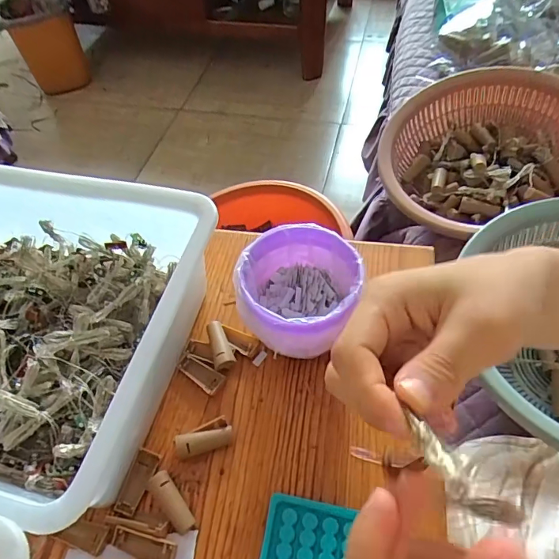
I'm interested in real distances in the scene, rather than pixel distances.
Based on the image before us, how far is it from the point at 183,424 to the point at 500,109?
0.625 meters

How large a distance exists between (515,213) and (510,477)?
0.878 feet

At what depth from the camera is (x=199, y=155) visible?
142.5 cm

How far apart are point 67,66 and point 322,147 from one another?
3.141ft

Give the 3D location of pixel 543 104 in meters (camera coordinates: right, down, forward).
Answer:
(0.373, -0.247, 0.642)

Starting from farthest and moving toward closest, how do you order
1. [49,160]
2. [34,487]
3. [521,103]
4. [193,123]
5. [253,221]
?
[193,123] > [49,160] > [253,221] > [521,103] > [34,487]

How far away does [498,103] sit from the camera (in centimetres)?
66.9

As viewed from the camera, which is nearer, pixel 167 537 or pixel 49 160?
pixel 167 537

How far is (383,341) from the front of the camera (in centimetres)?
18.3

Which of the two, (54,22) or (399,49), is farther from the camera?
(54,22)

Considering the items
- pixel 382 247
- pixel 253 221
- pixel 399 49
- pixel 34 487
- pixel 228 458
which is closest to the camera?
pixel 34 487

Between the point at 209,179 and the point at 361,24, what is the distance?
42.93 inches

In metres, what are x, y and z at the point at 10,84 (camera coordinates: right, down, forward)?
(-1.056, -0.768, 1.730)

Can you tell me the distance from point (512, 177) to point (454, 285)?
0.516m

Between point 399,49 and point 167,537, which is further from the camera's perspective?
point 399,49

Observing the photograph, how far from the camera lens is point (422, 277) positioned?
198mm

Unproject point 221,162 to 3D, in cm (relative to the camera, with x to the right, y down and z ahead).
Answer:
(-18.2, -36.9, 141.0)

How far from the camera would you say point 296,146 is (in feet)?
4.721

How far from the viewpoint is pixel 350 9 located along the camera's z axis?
196.2 centimetres

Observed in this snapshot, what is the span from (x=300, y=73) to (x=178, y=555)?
1.617 m

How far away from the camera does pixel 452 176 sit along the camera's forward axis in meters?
0.654

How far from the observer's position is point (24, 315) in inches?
16.37

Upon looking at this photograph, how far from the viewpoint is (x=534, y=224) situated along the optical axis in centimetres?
50.2
